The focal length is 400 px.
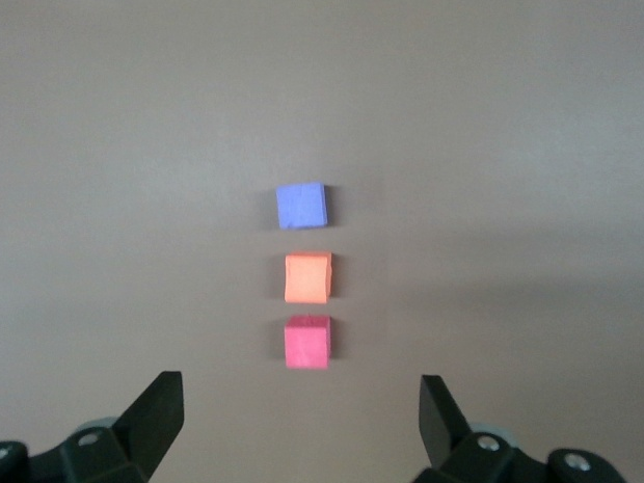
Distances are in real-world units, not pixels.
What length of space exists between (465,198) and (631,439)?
1.459 feet

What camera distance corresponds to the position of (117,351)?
0.665 meters

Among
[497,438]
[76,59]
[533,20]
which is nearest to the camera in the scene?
[497,438]

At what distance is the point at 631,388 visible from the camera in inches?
23.15

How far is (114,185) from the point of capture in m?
0.634

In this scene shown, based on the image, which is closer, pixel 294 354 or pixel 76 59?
pixel 294 354

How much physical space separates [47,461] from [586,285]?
66.1 cm

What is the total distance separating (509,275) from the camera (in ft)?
1.933

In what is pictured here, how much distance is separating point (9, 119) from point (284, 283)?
50.4 centimetres

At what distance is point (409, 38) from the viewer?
22.38 inches

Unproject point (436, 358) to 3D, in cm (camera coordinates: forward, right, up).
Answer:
(61.3, 17.7, -18.0)

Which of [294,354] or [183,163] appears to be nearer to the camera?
[294,354]

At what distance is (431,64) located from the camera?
1.867 feet

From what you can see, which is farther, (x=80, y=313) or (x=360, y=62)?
(x=80, y=313)

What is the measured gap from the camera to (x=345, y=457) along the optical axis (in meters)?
0.646

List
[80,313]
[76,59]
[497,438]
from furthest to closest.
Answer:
[80,313], [76,59], [497,438]

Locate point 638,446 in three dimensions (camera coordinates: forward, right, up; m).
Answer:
(0.596, 0.478, -0.309)

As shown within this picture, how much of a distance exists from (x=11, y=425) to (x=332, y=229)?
655 mm

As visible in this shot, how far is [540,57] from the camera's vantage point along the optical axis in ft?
1.816

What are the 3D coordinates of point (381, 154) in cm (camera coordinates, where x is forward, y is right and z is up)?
(58.9, 8.8, 12.8)

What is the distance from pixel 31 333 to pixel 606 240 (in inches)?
36.12

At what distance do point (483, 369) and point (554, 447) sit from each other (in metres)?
0.166

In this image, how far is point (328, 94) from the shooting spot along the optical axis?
587 millimetres
